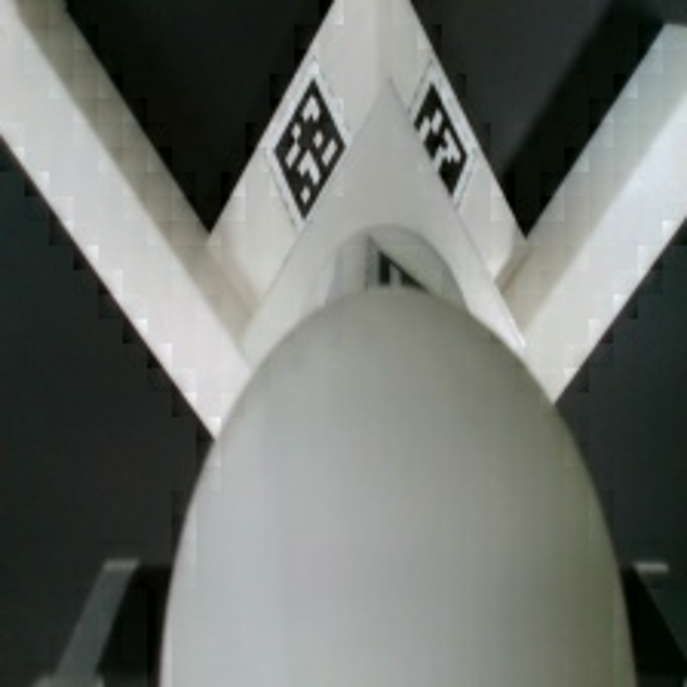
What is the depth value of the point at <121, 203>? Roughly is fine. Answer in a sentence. The distance from the camera to the point at <121, 203> is 6 in.
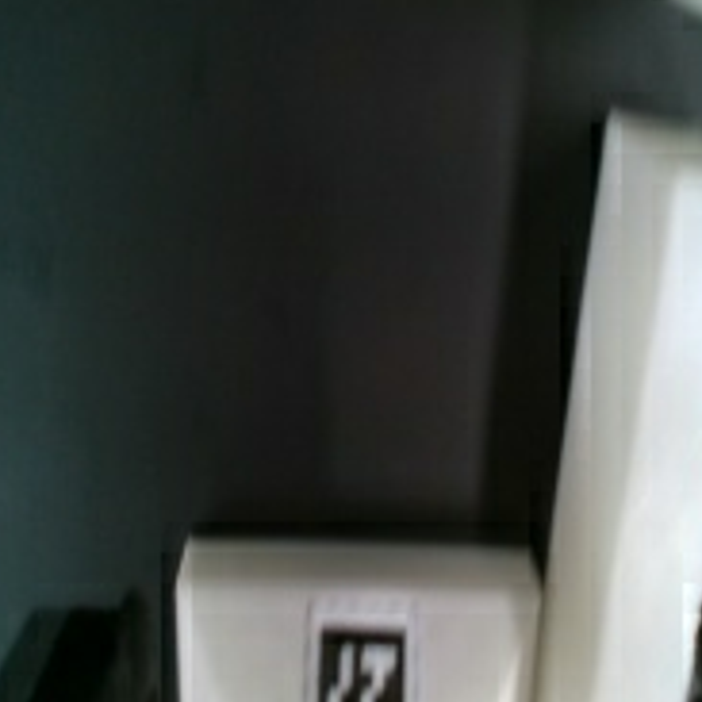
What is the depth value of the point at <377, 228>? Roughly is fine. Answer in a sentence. The distance from the camera to the point at <377, 228> is 5 in.
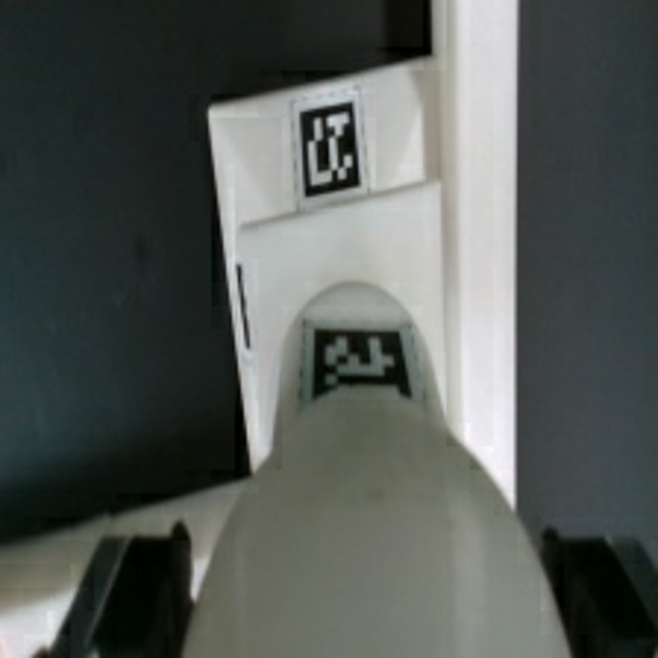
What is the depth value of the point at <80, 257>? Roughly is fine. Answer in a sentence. The distance from the camera to the point at <80, 257> is 7 in.
